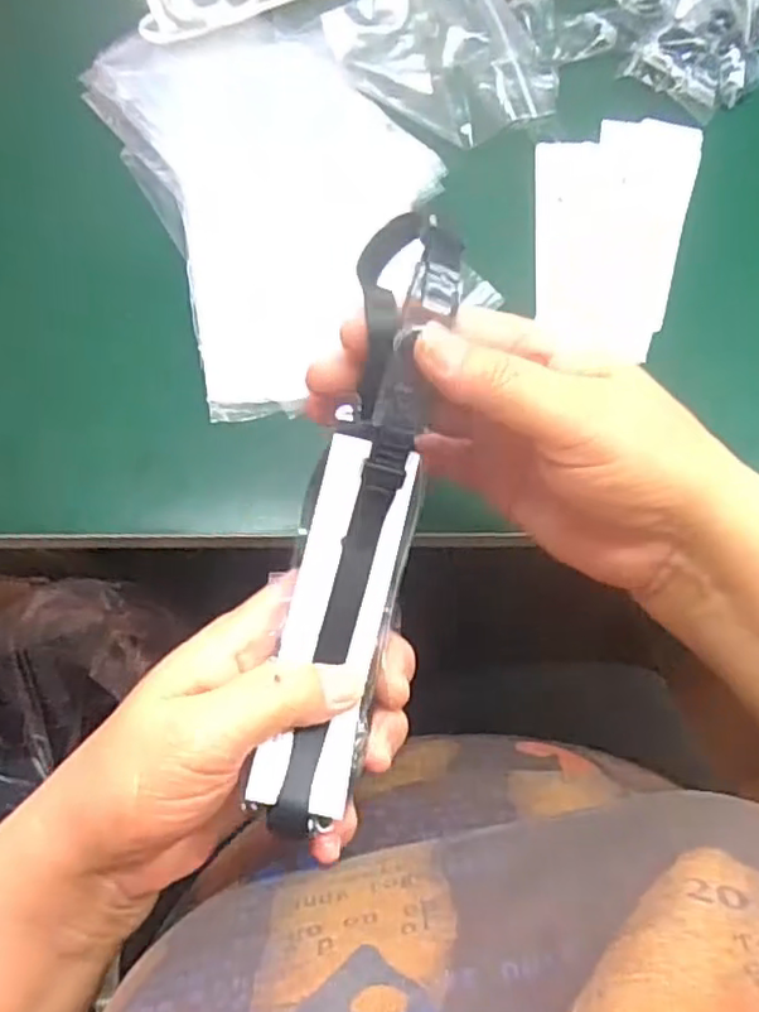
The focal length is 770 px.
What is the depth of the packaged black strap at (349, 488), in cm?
27.4
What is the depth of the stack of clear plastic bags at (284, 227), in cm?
43.0
